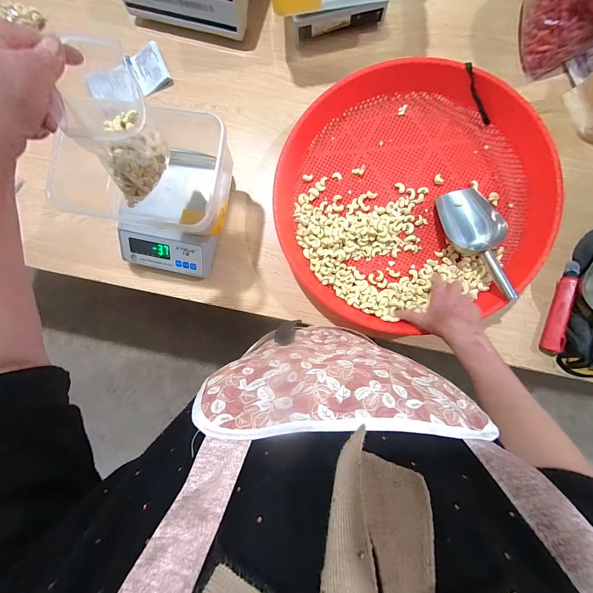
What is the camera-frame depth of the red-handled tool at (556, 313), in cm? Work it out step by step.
Edge pixels: (574, 261), (548, 355)
True span across the line of sight ≈ 18.7 cm
Apparent span = √((574 - 548)² + (355 - 261)²) = 98 px
Focal length ≈ 250 px
Distance = focal length · true span / apparent span = 250 · 18.7 / 98 = 47.7 cm
